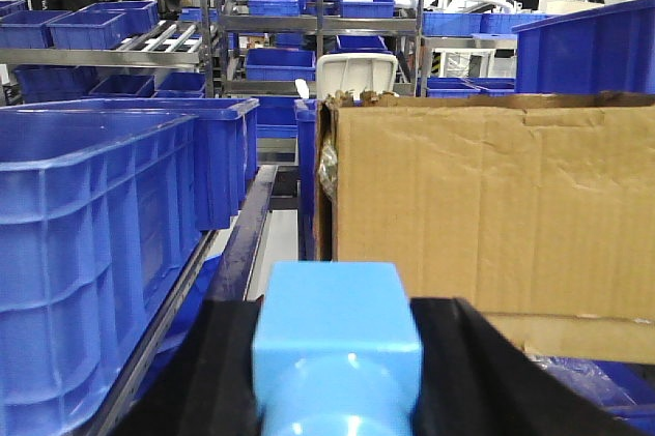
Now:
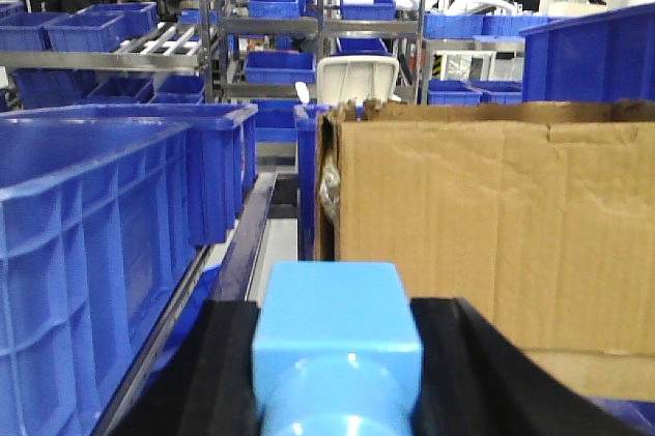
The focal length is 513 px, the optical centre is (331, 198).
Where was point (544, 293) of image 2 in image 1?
[522, 262]
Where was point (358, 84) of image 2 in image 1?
[357, 81]
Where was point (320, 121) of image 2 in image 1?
[319, 107]
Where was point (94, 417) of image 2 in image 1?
[115, 372]
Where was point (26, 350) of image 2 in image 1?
[60, 303]
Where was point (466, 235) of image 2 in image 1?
[451, 210]
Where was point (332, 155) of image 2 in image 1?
[330, 138]
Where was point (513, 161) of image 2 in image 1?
[493, 142]
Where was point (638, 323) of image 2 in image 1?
[607, 289]
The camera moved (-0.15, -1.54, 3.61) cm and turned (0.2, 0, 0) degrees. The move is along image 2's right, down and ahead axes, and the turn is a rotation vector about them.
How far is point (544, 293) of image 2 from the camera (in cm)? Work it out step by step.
Match in image 1: (522, 262)
Lens distortion: small
With the camera's turn undone = (522, 262) rotated by (-0.2, 0, 0) degrees = (522, 264)
Shift in y = 264 - 293 = -29 px
Pixels from centre = 264 - 198 = 66 px
Depth = (focal length * move down - pixels from centre * move ahead) / shift = (513 * (-1.54) - 66 * 3.61) / (-29) = (-790.02 - 238.26) / (-29) = -1028.28 / (-29) = 35.5 cm
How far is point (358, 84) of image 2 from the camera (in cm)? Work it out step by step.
Match in image 1: (357, 81)
Lens distortion: small
With the camera's turn undone = (357, 81) rotated by (-0.2, 0, 0) degrees = (357, 83)
Shift in x = 357 - 358 = -1 px, too small to triangulate
Estimated depth: about 251.3 cm
